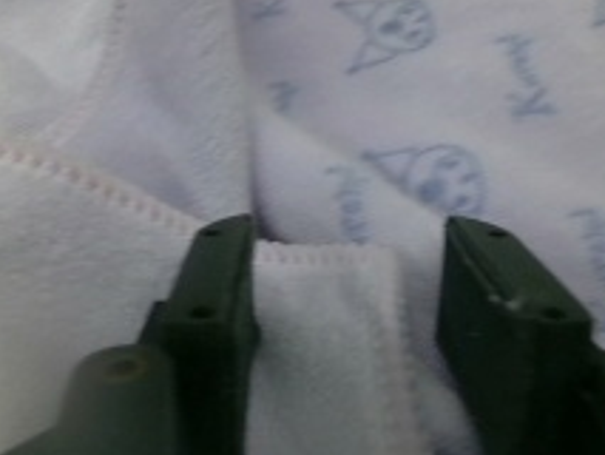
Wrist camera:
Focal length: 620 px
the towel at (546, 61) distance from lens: 154 millimetres
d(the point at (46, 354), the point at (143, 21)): 92 millimetres
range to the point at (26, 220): 118 millimetres
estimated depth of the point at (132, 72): 158 millimetres
